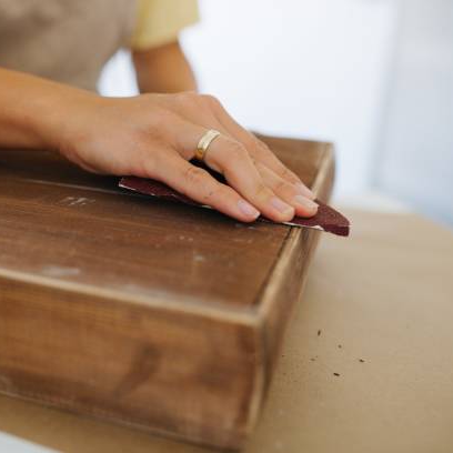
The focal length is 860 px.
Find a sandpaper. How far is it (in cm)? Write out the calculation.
Pixel: (315, 221)
Opposite edges: (118, 183), (349, 225)
Span in the image = √((349 − 118)² + (225 − 183)²) = 235 px
Real span ≈ 16.0 cm
Depth = focal length × real span / span in the image = 860 × 16.0 / 235 = 58.6 cm
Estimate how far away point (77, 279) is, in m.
0.485
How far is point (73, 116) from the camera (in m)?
0.640
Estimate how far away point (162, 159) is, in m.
0.601
